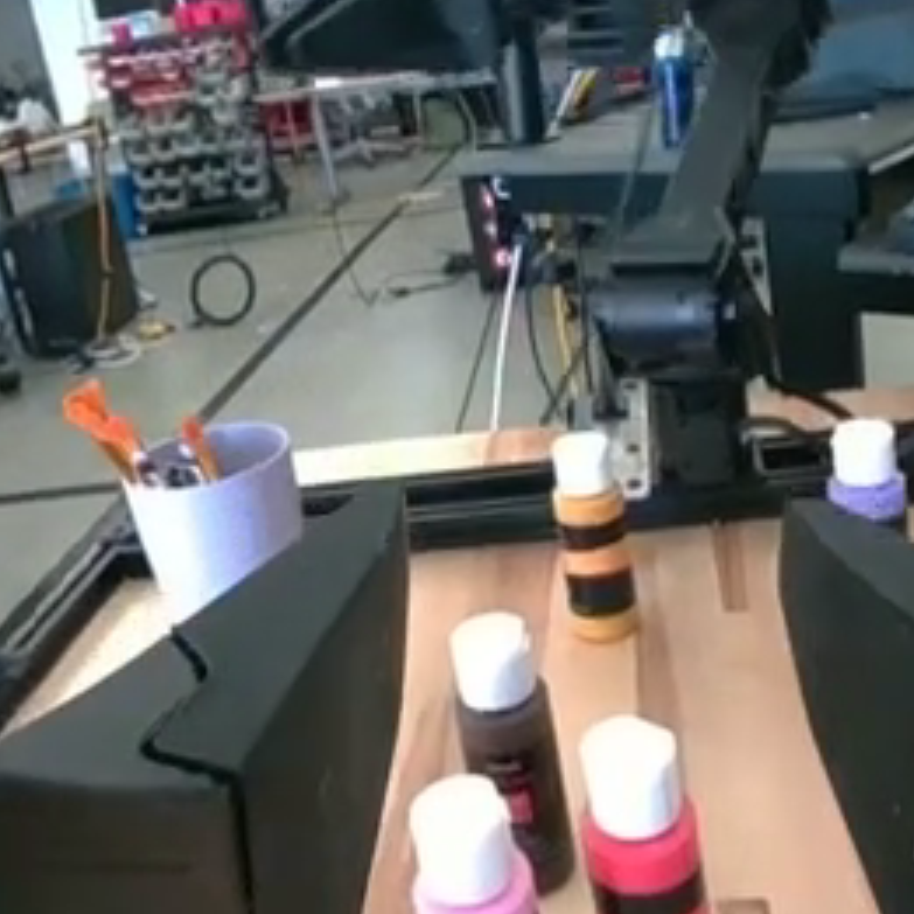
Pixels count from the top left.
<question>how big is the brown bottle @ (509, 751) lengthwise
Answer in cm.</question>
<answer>9.2 centimetres.</answer>
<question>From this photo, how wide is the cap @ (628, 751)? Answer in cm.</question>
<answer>2.5 centimetres.</answer>
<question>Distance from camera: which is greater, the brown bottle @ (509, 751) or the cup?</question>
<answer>The cup.</answer>
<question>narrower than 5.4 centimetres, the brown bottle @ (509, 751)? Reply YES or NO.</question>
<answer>YES.</answer>
